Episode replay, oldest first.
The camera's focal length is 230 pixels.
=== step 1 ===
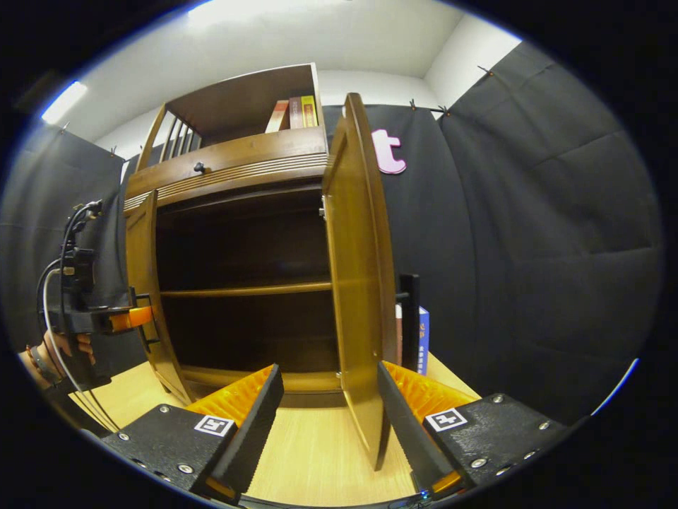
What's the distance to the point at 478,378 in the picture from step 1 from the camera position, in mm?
794 millimeters
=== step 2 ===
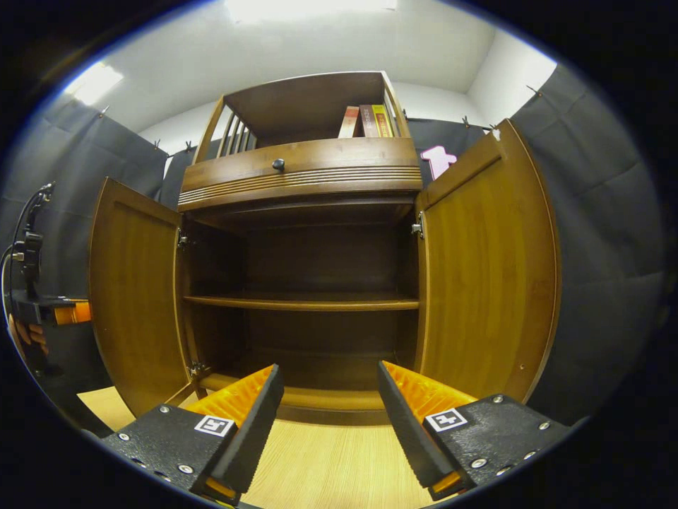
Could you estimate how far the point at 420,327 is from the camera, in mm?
416 millimeters
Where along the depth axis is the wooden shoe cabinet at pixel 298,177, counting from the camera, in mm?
449 millimeters
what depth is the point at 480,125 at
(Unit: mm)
974 millimeters
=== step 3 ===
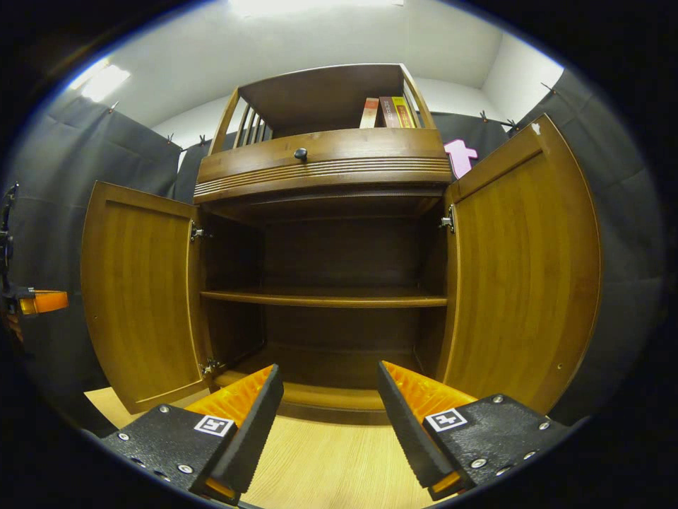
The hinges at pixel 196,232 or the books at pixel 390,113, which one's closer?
the hinges
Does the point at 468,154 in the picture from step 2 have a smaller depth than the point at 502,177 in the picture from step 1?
yes
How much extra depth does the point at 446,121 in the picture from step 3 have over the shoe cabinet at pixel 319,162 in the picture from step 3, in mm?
500 millimeters
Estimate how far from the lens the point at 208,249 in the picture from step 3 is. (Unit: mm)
530 millimeters
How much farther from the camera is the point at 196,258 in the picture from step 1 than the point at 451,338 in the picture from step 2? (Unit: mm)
521 millimeters
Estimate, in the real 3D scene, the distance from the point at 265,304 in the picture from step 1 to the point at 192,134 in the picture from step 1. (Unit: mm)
983 millimeters
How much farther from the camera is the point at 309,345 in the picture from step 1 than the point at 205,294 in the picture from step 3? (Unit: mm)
310 millimeters
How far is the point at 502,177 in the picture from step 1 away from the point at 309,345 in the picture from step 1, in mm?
1126 millimeters
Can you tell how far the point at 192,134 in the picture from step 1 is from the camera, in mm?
769 millimeters
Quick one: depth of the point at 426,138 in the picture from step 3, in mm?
395 millimeters
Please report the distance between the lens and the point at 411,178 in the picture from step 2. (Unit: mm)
419 millimeters
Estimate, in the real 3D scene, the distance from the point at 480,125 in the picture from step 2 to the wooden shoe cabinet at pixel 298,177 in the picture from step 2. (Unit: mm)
1327 millimeters
